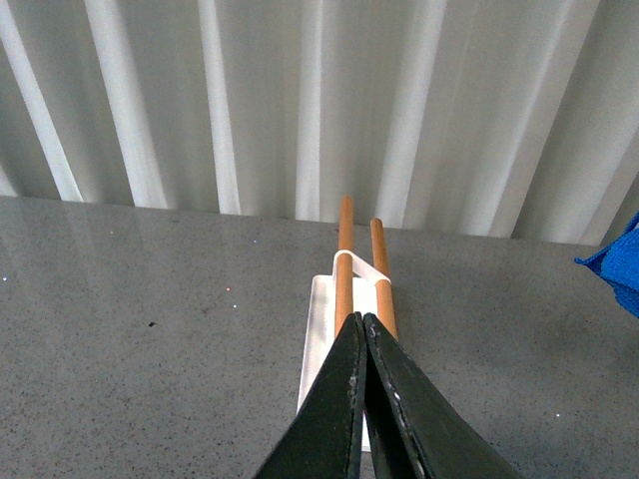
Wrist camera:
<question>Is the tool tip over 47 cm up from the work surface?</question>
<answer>Nope.</answer>
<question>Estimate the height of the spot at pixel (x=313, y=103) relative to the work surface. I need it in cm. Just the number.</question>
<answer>20.8</answer>
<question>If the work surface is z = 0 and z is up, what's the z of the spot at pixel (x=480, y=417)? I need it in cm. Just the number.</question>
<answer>0.0</answer>
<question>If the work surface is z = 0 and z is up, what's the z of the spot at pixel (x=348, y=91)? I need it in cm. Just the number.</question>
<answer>22.8</answer>
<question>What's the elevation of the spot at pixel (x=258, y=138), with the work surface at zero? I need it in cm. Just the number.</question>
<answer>14.2</answer>
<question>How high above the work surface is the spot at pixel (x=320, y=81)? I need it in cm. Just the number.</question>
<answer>24.2</answer>
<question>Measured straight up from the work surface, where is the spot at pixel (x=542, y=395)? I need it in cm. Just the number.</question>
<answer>0.0</answer>
